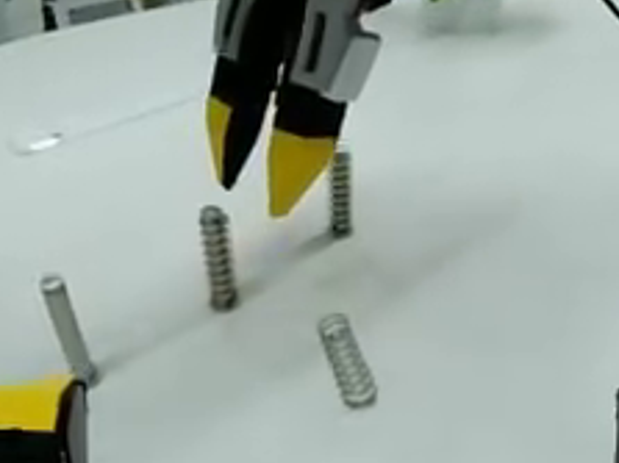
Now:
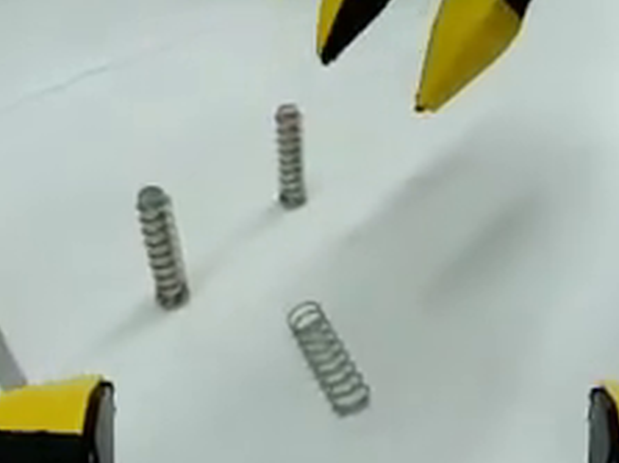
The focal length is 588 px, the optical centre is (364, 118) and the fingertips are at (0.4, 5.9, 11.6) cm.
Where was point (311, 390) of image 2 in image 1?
[329, 388]
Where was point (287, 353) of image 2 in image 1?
[313, 355]
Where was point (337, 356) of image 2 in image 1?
[355, 360]
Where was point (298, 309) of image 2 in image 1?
[328, 319]
